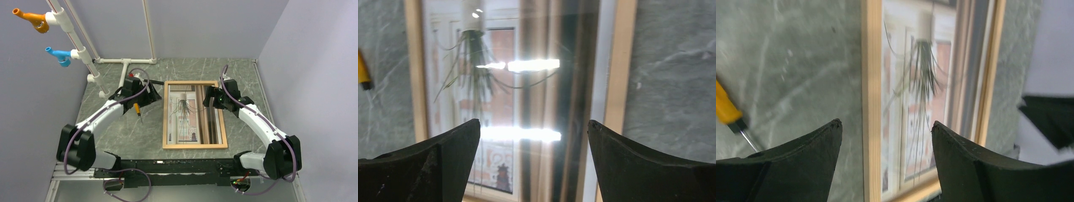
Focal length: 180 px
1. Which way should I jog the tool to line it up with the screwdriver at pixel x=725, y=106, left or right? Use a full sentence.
Horizontally, the screwdriver at pixel x=725, y=106 is offset from the gripper to the left.
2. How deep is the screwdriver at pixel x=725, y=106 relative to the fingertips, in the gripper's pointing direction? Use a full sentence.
The forward distance from the fingertips along the approach axis to the screwdriver at pixel x=725, y=106 is 2.1 centimetres.
